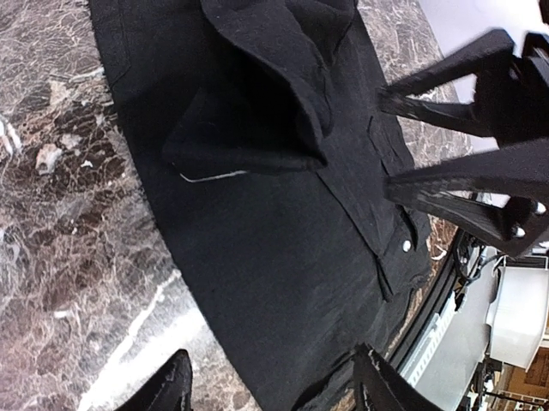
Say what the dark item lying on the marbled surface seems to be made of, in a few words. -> Black woven fabric
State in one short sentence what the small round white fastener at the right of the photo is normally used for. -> It is normally used to fasten parts of a garment together.
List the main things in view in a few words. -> Black garment, marbled surface, black gripper fingers, cables
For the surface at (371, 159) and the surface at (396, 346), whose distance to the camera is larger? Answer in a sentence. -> Between the surface at (371, 159) and the surface at (396, 346), the object deeper in the scene is the surface at (396, 346).
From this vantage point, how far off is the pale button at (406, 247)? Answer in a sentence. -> The z-distance from the camera to the pale button at (406, 247) is 28.8cm.
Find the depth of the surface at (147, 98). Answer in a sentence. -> From where the picture was taken, the surface at (147, 98) is about 14.9cm away.
